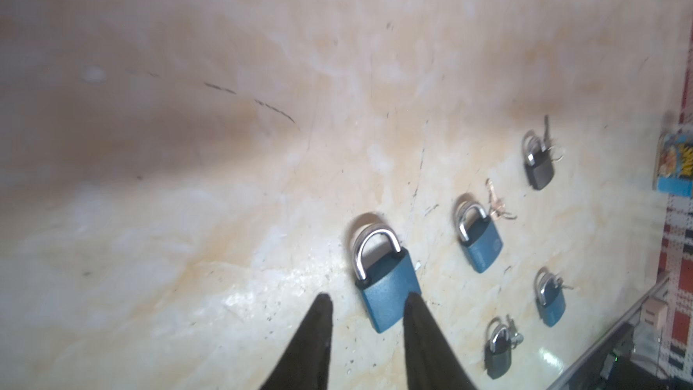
(1) distance camera the padlock at (387, 283)
A rough figure will do. Reply in plain English.
Solution: The padlock at (387, 283) appears at a camera distance of 7 inches.
(2) Left or right: which way must the jaws travel to line up with the padlock at (387, 283)? Reply in plain English.
Solution: In this image, the padlock at (387, 283) sits on the gripper's right.
